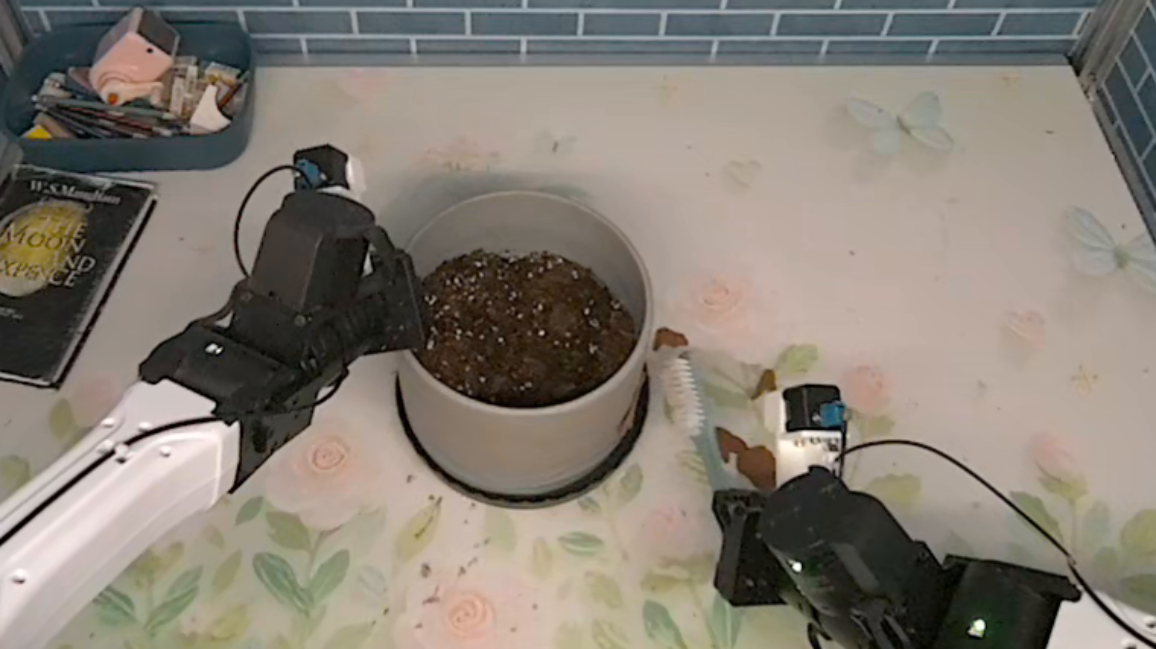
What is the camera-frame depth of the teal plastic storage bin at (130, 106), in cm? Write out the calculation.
True span: about 12.5 cm
Edge pixels: (130, 46), (130, 167)
Span in pixels = 167 - 46 = 121 px
Focal length: about 1120 px
Depth = focal length * true span / span in pixels = 1120 * 12.5 / 121 = 115.7 cm
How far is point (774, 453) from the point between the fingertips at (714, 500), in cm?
10.3
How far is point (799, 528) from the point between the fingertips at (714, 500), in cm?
20.9
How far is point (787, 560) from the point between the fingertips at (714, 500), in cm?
21.2
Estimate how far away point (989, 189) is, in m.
1.134
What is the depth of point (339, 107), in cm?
120.5
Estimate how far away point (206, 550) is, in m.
0.893
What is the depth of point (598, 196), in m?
1.113
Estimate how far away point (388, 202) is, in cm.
111.3
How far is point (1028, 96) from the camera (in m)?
1.224
